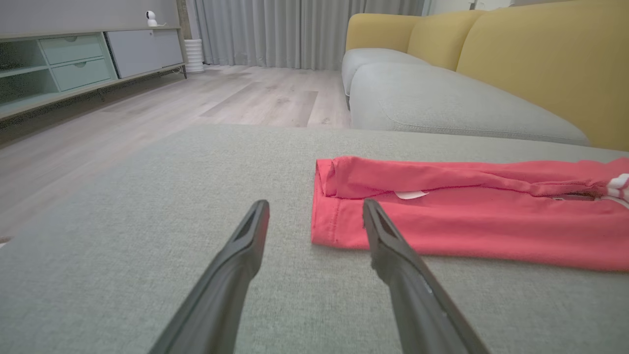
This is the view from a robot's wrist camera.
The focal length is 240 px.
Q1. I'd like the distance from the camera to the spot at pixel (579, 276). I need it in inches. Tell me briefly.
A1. The camera is separated from the spot at pixel (579, 276) by 6.7 in.

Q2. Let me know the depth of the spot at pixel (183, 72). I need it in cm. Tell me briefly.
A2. From the lens, the spot at pixel (183, 72) is about 261.2 cm away.

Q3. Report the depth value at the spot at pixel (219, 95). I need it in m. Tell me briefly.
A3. The spot at pixel (219, 95) lies at roughly 2.047 m from the camera.

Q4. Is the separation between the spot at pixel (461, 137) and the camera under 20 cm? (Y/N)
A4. N

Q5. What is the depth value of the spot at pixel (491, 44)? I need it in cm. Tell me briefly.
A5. The spot at pixel (491, 44) appears at a camera distance of 110.9 cm.

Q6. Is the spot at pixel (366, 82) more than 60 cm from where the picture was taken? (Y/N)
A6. Y

